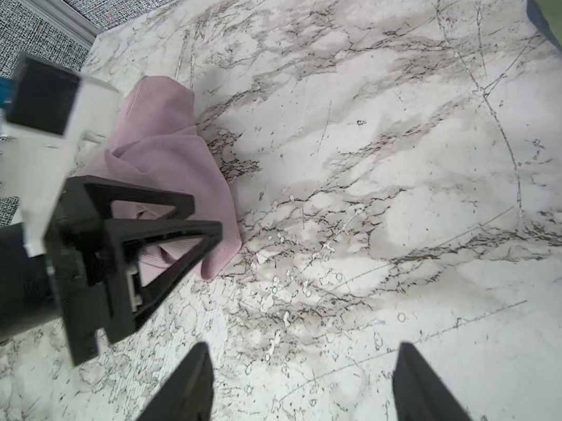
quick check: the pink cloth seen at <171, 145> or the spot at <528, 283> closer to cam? That's the spot at <528, 283>.
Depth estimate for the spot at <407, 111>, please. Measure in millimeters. Around 280 millimeters.
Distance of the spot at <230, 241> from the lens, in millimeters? Estimated at 328 millimeters.
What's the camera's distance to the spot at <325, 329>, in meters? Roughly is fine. It's 0.27 meters away.
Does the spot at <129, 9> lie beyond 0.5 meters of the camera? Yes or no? yes
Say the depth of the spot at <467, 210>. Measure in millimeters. The depth is 234 millimeters.
